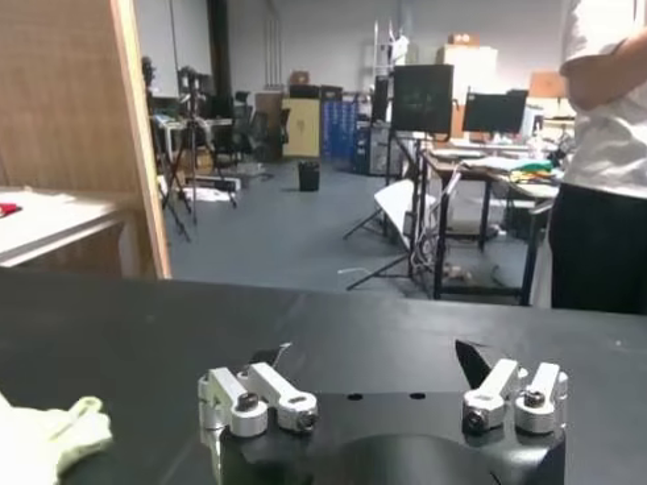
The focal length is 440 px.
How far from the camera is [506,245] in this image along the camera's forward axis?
3393 mm

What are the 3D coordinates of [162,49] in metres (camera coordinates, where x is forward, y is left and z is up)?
(6.287, 2.246, 2.709)

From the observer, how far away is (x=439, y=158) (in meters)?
2.466

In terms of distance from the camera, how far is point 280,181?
19.395 ft

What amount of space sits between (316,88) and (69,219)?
665.0 centimetres

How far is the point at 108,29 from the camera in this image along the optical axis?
1.381 metres

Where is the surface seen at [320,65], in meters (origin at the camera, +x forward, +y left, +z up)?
(7.174, 0.031, 2.904)

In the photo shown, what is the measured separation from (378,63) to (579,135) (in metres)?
6.811

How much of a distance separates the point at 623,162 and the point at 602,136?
69 millimetres

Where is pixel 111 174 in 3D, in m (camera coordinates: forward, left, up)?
(1.548, 0.727, 0.233)

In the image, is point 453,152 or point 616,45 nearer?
point 616,45

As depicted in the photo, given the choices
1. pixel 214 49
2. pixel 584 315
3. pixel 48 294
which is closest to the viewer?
pixel 584 315

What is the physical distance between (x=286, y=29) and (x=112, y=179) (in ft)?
20.855

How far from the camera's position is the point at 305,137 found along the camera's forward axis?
7.483 metres

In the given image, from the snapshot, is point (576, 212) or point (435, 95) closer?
point (576, 212)

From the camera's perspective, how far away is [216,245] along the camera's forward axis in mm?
3403

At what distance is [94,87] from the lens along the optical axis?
145.0 cm

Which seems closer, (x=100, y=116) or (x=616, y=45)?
(x=616, y=45)

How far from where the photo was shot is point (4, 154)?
59.63 inches

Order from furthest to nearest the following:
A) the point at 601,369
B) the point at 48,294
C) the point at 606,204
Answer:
the point at 606,204
the point at 48,294
the point at 601,369

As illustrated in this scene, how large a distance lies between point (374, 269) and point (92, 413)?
2631 mm

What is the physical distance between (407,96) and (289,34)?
5.662 meters

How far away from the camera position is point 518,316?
0.555 m
